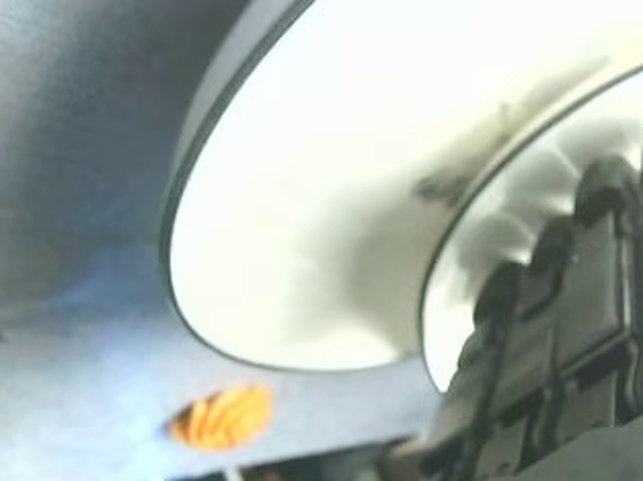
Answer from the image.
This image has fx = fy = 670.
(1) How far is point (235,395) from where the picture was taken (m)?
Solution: around 0.276 meters
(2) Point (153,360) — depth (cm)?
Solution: around 22.9 centimeters
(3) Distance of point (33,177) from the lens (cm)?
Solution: around 14.6 centimeters
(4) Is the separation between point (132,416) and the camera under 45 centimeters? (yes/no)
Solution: yes
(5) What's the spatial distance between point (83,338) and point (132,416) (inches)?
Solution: around 2.7 inches
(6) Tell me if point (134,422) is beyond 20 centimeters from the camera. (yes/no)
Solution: yes
